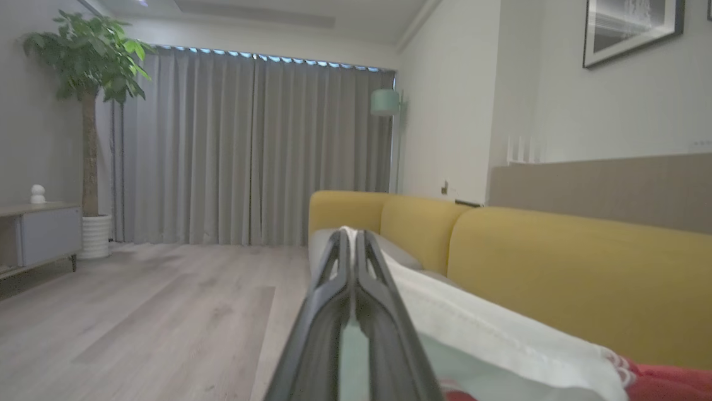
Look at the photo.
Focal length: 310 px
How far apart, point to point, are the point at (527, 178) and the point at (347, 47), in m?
~2.63 m

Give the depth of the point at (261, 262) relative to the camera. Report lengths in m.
~2.66 m

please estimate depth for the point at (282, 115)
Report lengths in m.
~3.32 m

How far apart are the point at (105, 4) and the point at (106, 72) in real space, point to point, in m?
~1.10 m

